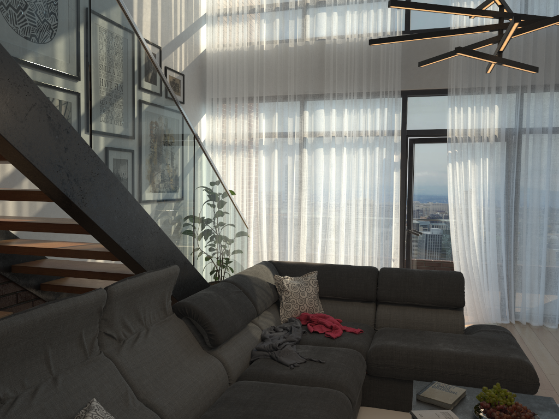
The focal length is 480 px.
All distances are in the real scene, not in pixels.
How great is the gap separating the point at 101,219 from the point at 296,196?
3538 mm

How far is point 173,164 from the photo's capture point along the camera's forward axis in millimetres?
2970

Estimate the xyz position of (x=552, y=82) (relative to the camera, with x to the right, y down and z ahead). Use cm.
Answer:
(271, -126, 481)

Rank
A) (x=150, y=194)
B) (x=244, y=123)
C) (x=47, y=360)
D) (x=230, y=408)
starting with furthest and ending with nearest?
(x=244, y=123), (x=150, y=194), (x=230, y=408), (x=47, y=360)

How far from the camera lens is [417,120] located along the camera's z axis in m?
5.49

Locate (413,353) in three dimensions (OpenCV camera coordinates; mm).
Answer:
(836, 897, 3019)

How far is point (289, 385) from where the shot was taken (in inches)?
97.4

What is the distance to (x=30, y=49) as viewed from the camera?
6.16 feet

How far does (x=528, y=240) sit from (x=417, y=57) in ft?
7.50

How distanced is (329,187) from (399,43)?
1732 millimetres

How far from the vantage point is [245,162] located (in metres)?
5.74

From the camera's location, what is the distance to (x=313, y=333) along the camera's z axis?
11.0 feet

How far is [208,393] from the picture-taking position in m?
2.39

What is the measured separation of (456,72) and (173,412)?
14.8ft

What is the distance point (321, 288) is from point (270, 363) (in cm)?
119

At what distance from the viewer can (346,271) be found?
155 inches

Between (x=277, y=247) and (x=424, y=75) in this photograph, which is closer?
(x=424, y=75)

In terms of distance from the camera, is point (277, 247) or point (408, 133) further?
point (277, 247)

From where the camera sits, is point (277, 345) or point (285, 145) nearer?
point (277, 345)

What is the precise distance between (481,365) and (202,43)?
4739 mm

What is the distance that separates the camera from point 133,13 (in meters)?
4.50

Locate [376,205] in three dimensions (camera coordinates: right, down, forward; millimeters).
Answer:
(1081, -39, 5369)

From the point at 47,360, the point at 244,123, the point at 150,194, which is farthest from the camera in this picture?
the point at 244,123
